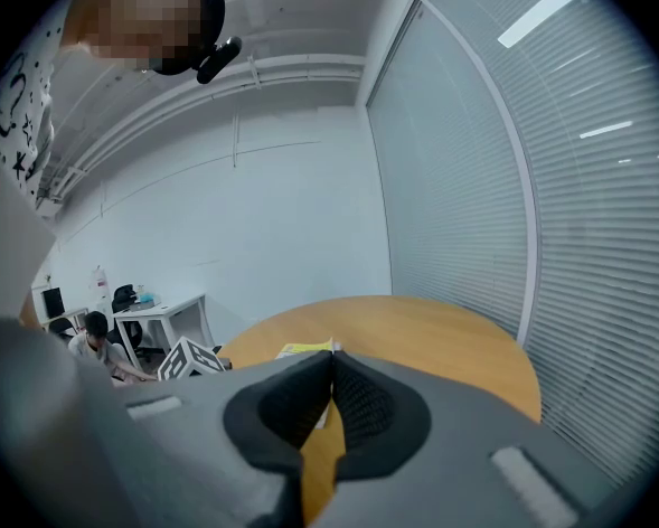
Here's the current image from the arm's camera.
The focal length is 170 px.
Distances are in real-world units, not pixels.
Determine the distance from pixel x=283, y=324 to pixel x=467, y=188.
3.2 ft
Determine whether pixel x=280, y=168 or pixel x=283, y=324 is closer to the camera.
Pixel x=283, y=324
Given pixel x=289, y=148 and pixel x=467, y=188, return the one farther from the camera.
Pixel x=289, y=148
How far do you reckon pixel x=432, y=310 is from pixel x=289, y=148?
6.0 ft
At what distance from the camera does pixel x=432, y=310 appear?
2.1 ft
